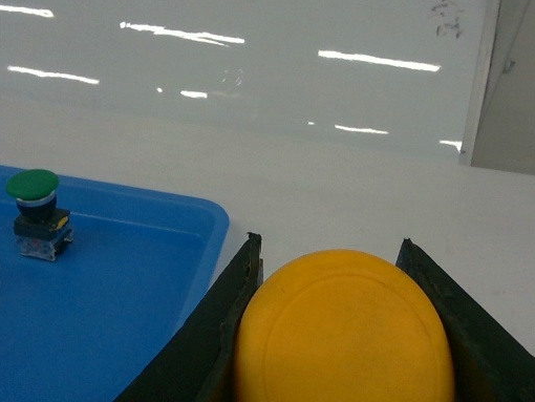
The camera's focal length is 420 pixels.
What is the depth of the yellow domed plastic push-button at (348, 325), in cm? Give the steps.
Actual span: about 3.5 cm
Endpoints: (240, 325), (442, 325)
Apparent span = 442 - 240 = 202 px
Distance from the camera = focal length * actual span / apparent span = 420 * 3.5 / 202 = 7.3 cm
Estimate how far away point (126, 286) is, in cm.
36.0
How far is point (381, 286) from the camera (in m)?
0.07
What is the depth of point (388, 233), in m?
0.47
